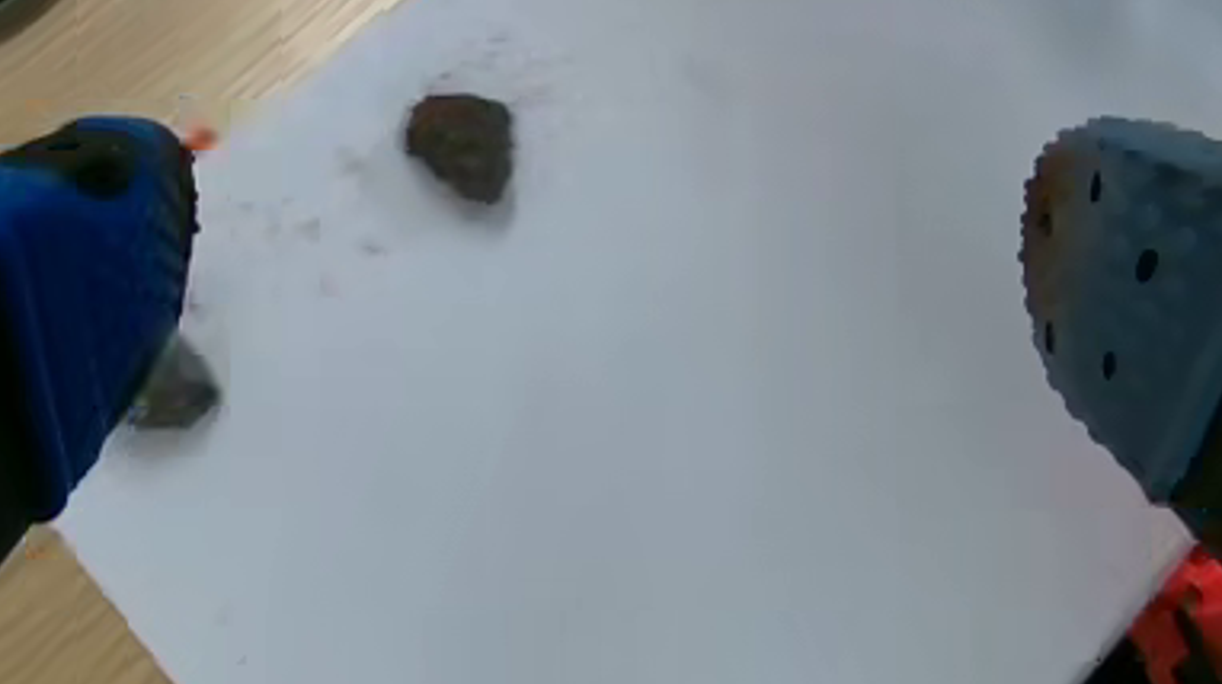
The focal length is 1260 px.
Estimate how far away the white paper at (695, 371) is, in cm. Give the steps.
Physical size ≈ 21.3 cm
Endpoints: (314, 73), (1085, 676)
Apparent size = √((1085 − 314)² + (676 − 73)²) = 979 px
Distance = focal length × physical size / apparent size = 1260 × 21.3 / 979 = 27.4 cm
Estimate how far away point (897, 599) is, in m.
0.26
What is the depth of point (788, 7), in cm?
31.4
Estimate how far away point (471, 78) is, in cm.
30.5
